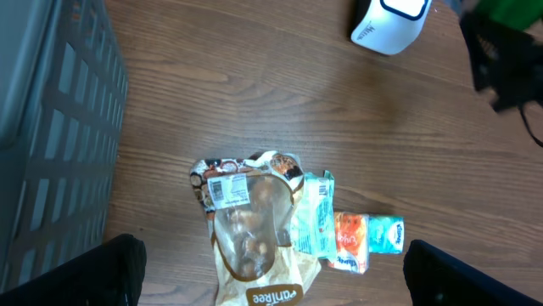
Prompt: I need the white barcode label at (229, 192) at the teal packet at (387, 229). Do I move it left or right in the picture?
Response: Right.

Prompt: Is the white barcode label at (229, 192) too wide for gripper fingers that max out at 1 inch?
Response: Yes.

